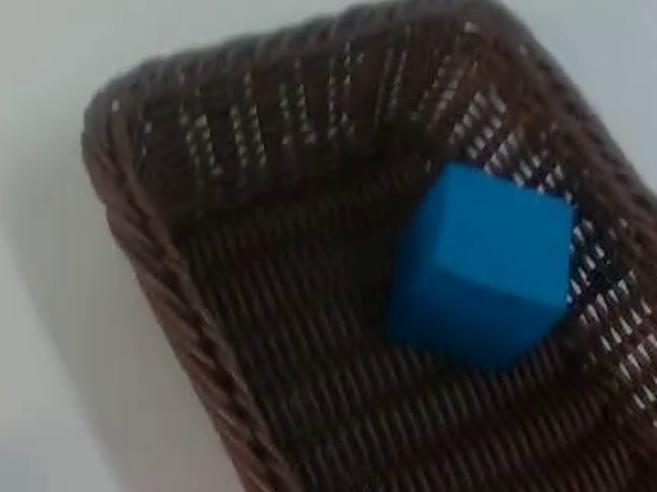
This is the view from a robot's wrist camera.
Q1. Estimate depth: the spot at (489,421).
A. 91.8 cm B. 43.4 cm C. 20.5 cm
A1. B

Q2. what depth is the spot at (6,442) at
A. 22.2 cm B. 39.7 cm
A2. B

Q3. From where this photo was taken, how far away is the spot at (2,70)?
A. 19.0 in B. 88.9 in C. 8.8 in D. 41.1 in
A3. A

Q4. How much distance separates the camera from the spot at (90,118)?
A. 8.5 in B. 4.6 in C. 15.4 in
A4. C

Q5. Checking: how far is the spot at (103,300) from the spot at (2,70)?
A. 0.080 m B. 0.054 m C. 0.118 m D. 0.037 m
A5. C

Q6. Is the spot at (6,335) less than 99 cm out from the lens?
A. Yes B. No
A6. A

